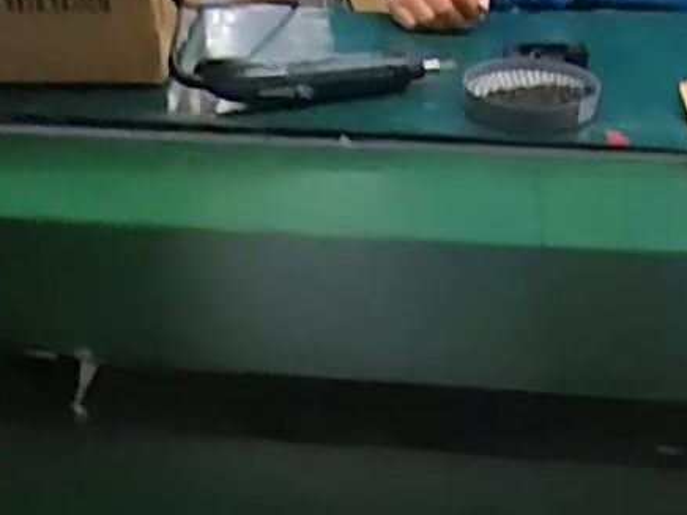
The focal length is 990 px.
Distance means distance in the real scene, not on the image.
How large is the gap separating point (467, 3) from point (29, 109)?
443mm

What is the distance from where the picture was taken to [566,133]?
0.834m

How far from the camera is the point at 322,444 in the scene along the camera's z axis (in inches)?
26.17

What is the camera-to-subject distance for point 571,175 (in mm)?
761

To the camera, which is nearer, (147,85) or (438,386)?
(438,386)

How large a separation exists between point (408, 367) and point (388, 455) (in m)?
0.063

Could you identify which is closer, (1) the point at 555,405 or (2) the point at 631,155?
(1) the point at 555,405

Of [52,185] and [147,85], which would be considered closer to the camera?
[52,185]

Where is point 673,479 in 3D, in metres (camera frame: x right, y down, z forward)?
(0.217, 0.146, 0.640)

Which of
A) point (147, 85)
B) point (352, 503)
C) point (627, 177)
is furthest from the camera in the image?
point (147, 85)

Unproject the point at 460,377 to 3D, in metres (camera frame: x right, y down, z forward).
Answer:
(0.082, 0.084, 0.683)

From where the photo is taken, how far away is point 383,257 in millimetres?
682

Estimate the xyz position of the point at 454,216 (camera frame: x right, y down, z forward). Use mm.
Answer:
(86, -31, 767)

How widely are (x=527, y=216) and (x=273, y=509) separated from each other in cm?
28.1

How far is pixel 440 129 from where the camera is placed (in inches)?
34.36

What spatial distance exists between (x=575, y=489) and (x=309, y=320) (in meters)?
0.215

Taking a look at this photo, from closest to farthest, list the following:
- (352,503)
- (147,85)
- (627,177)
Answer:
(352,503) < (627,177) < (147,85)

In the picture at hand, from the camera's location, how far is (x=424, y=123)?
87.7 centimetres

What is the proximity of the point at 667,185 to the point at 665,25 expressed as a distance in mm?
577

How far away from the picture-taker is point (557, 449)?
0.670 m

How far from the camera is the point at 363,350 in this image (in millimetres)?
688

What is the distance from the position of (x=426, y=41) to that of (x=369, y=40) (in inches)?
2.44

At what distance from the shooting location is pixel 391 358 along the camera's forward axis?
27.07 inches
